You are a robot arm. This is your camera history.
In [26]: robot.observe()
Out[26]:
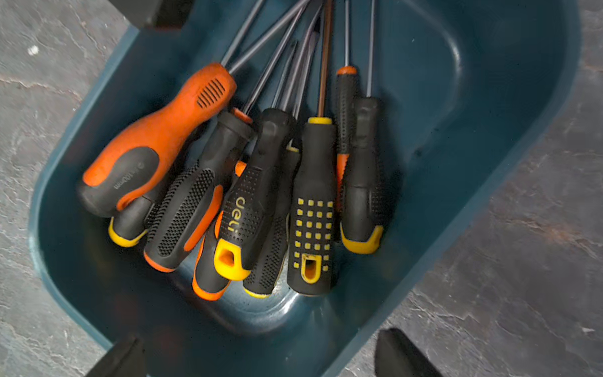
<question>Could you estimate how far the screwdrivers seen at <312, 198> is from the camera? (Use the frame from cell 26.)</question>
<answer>191 millimeters</answer>
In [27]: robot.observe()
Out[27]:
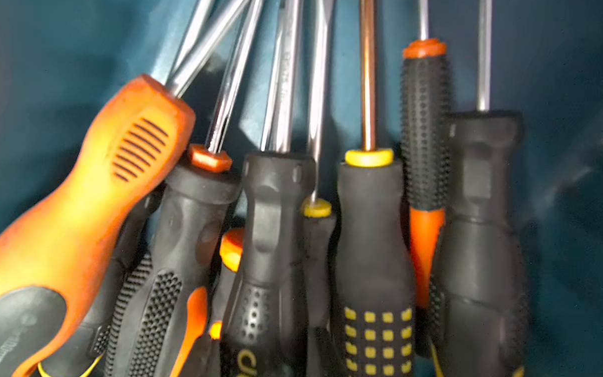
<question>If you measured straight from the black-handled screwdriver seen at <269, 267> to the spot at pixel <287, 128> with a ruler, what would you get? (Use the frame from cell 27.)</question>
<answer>40 millimeters</answer>
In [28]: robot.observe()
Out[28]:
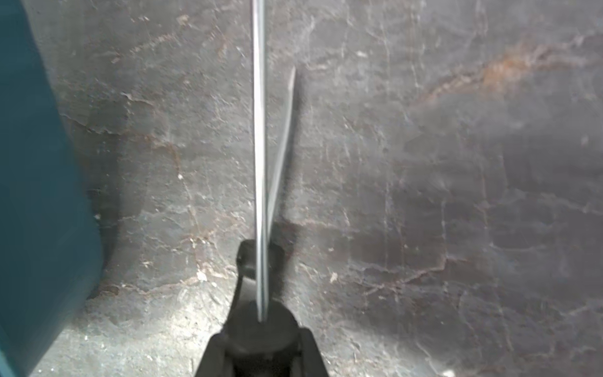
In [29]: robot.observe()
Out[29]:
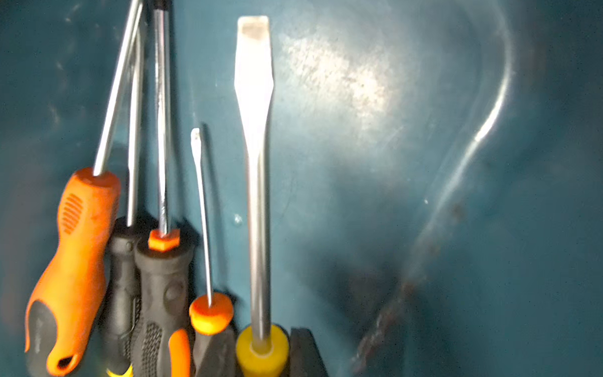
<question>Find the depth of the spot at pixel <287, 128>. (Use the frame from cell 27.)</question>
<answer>105 millimeters</answer>
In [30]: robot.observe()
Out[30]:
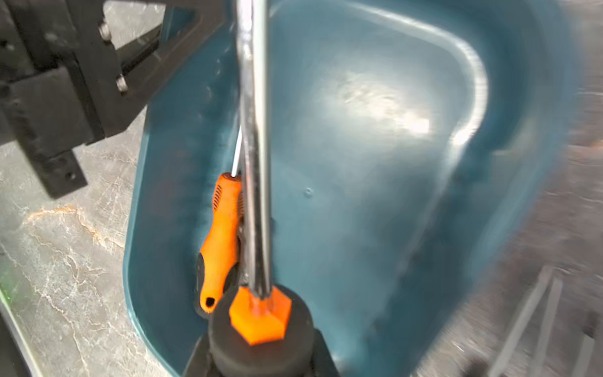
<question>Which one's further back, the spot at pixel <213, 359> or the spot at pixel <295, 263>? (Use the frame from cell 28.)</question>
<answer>the spot at pixel <295, 263></answer>
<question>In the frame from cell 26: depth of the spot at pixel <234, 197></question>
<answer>182 millimeters</answer>
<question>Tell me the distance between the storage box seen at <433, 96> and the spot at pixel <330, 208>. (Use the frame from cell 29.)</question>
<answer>48 millimeters</answer>
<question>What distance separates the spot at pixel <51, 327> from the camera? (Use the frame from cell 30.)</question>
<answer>292 millimeters</answer>
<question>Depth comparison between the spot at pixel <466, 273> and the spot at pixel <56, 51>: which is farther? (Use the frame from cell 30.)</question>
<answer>the spot at pixel <466, 273></answer>
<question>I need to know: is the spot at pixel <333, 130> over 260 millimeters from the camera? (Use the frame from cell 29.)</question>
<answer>no</answer>
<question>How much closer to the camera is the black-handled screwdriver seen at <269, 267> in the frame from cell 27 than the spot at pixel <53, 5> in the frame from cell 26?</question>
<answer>134 millimeters</answer>
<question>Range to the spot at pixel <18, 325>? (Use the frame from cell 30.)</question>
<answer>302 millimeters</answer>
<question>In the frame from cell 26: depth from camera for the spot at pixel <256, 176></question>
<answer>184 millimeters</answer>
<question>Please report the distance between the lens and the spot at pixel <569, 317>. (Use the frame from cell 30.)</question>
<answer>224 millimeters</answer>
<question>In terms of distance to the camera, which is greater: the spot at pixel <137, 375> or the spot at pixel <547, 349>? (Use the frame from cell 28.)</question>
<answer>the spot at pixel <137, 375></answer>
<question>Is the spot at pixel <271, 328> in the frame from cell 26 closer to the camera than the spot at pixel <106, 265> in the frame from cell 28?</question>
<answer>no</answer>
